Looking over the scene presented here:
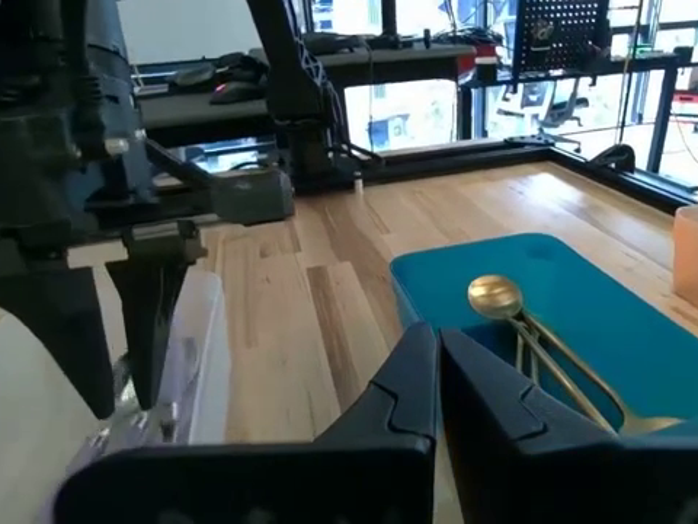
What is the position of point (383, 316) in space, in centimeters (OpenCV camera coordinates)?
(2.9, 4.4, 38.1)

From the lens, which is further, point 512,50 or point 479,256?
point 512,50

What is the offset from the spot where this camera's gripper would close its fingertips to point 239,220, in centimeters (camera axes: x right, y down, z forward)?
(-6.8, -3.6, 9.9)

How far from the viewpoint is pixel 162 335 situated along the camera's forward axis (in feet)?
0.73

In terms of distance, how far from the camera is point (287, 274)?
1.525 feet

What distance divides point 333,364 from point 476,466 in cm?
27.0

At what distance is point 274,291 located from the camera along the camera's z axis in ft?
1.43

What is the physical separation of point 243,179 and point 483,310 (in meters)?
0.19

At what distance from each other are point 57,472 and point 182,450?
30.4 centimetres

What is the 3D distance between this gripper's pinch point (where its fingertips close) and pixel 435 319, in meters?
0.23

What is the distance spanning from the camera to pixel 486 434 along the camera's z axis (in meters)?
0.06

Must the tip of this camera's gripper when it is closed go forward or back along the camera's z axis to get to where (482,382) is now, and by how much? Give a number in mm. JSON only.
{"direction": "back", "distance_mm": 35}

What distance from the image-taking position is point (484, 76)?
7.492ft

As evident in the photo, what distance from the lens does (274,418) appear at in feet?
0.97

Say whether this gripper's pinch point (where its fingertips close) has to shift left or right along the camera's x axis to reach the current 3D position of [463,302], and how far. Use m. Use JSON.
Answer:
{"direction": "right", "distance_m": 0.062}

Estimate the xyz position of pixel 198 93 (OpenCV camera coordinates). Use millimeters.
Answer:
(-362, -409, 1184)

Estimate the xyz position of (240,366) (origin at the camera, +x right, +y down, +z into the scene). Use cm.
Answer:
(-7.6, 7.4, 34.6)

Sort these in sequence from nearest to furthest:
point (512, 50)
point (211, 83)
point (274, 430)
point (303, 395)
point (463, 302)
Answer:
point (274, 430), point (303, 395), point (463, 302), point (211, 83), point (512, 50)

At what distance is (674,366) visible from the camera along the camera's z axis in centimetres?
22.6

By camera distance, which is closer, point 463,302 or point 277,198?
point 277,198

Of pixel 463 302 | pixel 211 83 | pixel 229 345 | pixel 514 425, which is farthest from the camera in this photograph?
pixel 211 83

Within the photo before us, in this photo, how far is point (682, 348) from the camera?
220mm

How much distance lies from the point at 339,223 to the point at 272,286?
0.15 meters

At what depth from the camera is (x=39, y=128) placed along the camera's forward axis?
0.494 feet

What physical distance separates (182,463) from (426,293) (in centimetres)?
30.2

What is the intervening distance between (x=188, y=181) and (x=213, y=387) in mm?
434

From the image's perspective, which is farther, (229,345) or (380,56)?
(380,56)
